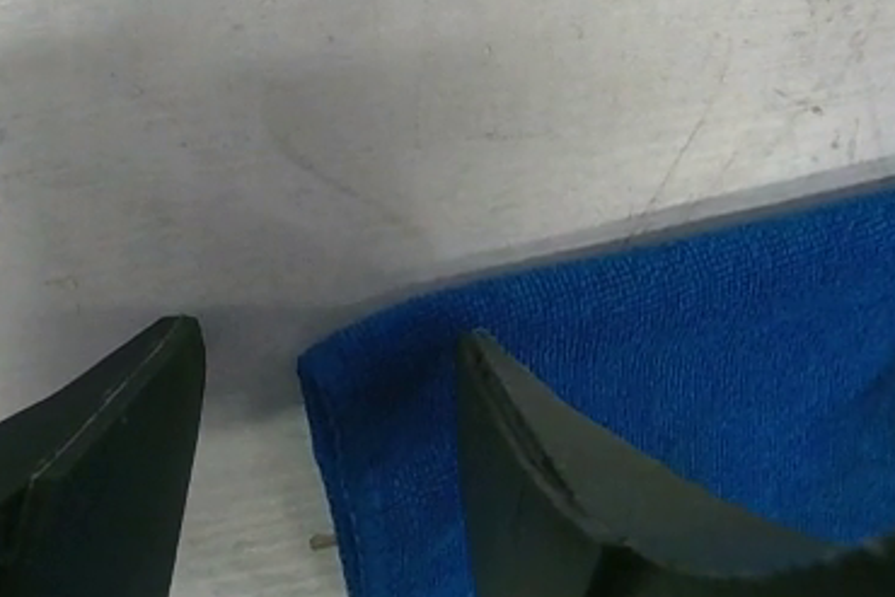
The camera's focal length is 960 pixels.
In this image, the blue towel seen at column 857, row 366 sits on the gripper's right.
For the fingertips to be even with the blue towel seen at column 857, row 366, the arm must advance 0.018 m.
